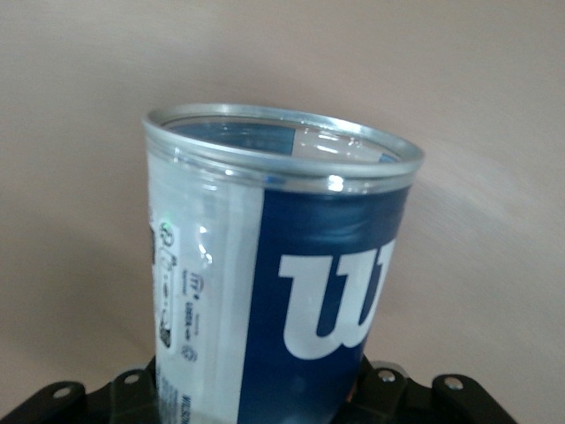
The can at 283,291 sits 0.085 m from the gripper's fingertips.
